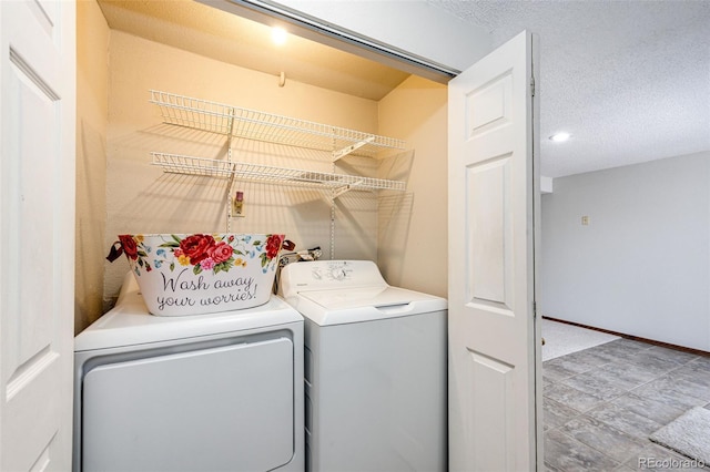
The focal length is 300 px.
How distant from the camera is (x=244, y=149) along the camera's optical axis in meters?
1.86

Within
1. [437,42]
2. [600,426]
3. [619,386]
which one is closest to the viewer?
[437,42]

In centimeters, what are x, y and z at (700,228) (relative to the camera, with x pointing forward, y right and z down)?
(380, 433, -9)

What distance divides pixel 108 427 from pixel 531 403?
1.41 meters

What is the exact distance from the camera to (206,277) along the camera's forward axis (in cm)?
116

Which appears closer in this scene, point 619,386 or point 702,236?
point 619,386

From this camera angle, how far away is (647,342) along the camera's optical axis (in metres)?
4.22

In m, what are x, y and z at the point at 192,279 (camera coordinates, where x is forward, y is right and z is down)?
(1.13, -0.61, 0.16)

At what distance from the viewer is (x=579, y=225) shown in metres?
5.02

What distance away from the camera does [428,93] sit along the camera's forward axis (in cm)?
183

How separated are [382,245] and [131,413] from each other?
166 centimetres

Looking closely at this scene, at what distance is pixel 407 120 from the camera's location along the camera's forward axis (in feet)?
6.59

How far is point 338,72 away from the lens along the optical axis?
195 centimetres

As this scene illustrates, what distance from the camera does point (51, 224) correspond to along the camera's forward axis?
0.71 meters

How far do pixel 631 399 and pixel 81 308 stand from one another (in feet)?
13.0

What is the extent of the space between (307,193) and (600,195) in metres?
4.98

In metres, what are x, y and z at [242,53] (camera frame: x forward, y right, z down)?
(1.73, -0.64, -1.04)

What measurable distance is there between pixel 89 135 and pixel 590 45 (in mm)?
2604

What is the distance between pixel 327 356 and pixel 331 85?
1764mm

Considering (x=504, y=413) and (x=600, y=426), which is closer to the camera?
(x=504, y=413)

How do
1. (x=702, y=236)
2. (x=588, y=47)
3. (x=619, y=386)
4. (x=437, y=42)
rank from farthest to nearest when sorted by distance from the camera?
(x=702, y=236) → (x=619, y=386) → (x=588, y=47) → (x=437, y=42)

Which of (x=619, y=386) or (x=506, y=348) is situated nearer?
(x=506, y=348)

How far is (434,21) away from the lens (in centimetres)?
138
